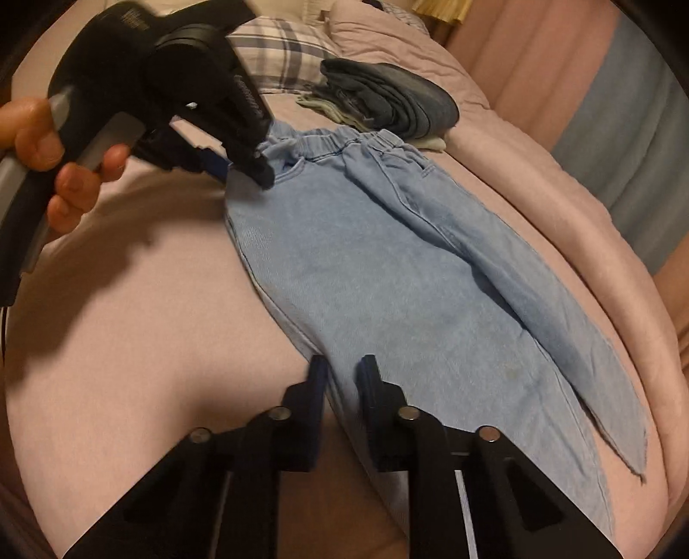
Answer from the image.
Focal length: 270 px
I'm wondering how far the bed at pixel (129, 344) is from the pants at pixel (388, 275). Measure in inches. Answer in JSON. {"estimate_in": 6.1}
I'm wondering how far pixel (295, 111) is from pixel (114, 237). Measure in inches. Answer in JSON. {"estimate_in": 13.3}
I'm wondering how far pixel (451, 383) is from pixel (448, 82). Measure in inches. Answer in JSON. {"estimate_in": 37.1}
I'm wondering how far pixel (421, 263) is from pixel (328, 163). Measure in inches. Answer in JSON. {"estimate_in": 4.7}
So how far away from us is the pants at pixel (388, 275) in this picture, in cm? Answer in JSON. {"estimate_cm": 16.4}
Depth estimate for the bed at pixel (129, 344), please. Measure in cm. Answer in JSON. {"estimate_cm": 10.4}
